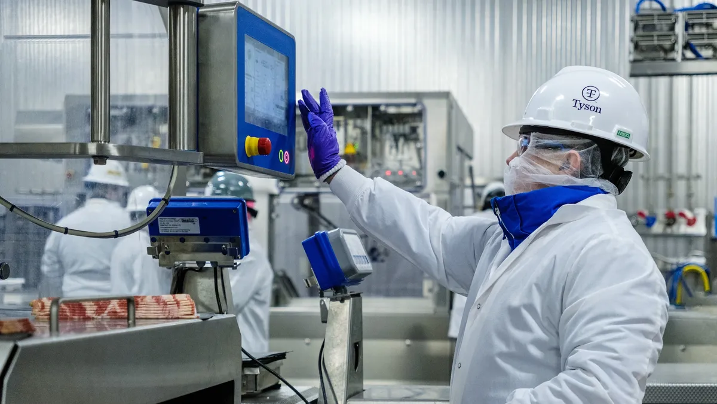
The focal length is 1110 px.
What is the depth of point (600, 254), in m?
2.292
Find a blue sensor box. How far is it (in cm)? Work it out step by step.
Location: (202, 218)
Edges: (147, 213), (247, 221)
Size in pixels = sqrt((247 - 147)**2 + (221 - 213)**2) = 100 px
Physical size ~ 22.8 cm
Depth = focal length * physical size / size in pixels = 1110 * 22.8 / 100 = 253.1 cm
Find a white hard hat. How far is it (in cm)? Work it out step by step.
Location: (588, 108)
Edges: (531, 97), (646, 119)
Size in pixels = sqrt((646 - 531)**2 + (119 - 97)**2) = 117 px
Physical size ~ 26.2 cm
Depth = focal length * physical size / size in pixels = 1110 * 26.2 / 117 = 248.6 cm
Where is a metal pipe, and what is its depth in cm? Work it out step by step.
Location: (183, 78)
Edges: (183, 4), (183, 149)
Size in pixels = 149 - 4 = 145 px
Physical size ~ 29.0 cm
Depth = focal length * physical size / size in pixels = 1110 * 29.0 / 145 = 222.0 cm
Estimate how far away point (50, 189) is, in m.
2.626
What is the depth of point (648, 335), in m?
2.211
